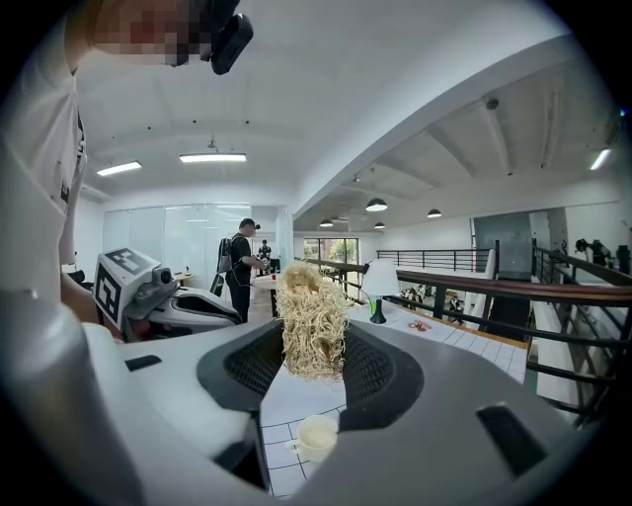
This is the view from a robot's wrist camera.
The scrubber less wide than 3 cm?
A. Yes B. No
B.
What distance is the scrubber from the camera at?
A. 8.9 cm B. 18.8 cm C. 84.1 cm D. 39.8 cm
A.
